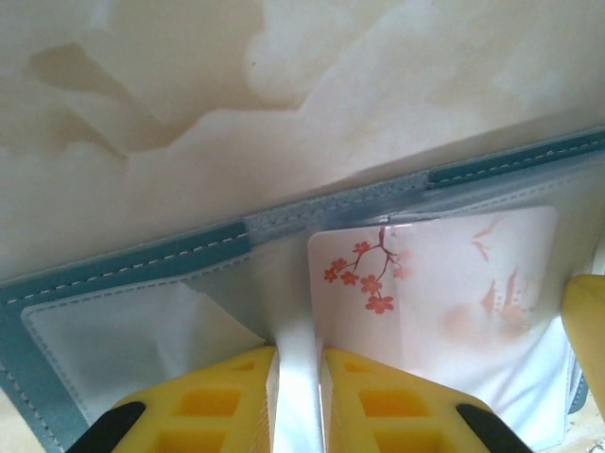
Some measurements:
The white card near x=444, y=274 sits 42mm from the gripper's fingertips.
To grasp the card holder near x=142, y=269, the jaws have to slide left.
